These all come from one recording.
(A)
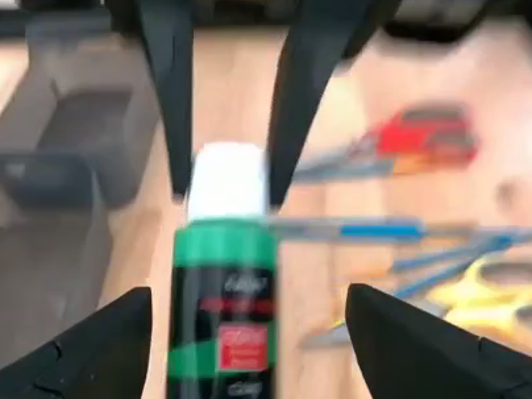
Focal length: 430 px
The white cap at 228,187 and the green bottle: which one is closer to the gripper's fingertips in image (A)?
The green bottle

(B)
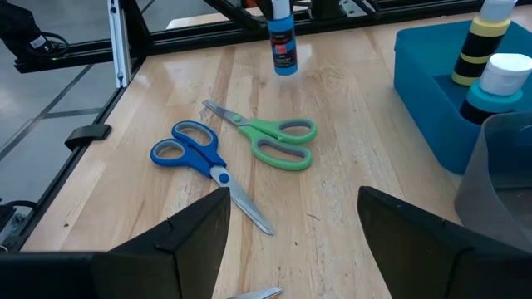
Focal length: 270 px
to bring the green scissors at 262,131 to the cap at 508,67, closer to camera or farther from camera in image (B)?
Closer

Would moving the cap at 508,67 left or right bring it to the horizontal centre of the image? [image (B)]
Left

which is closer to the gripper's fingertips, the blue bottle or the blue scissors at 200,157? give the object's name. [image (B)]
The blue scissors

